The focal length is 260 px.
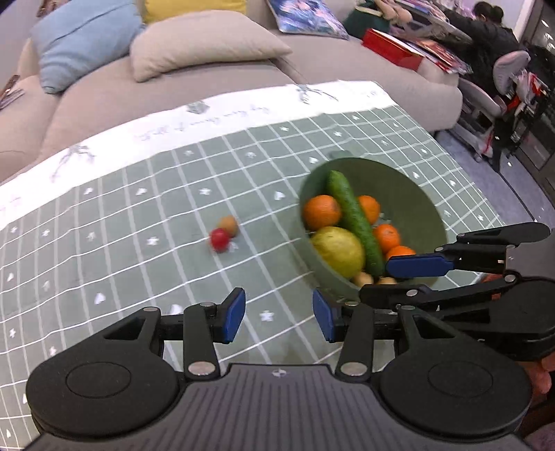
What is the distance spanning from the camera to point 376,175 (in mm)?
340

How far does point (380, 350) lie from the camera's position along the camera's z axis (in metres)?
0.270

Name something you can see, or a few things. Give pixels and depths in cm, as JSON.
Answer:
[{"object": "small red fruit", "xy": [219, 239], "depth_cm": 30.6}, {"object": "green bowl", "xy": [416, 201], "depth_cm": 32.5}, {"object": "small tan fruit", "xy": [229, 225], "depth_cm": 32.3}]

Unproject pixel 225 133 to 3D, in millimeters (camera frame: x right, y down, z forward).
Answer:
(-98, -183, 450)

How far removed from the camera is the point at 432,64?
0.877 metres

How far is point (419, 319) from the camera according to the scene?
3.29 inches

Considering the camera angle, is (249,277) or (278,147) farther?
(278,147)

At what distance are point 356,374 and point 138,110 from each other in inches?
24.50

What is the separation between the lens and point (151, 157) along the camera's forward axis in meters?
0.399

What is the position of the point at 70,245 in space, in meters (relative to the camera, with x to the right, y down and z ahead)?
(-0.309, 0.020, 0.291)

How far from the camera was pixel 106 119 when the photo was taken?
0.457 m

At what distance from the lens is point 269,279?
309mm

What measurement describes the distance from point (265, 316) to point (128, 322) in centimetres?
21.8

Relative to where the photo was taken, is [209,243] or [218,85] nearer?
[209,243]

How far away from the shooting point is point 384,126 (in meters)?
0.536

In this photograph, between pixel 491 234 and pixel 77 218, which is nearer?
pixel 491 234

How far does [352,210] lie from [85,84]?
0.862 metres

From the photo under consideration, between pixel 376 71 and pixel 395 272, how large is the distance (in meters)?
0.857
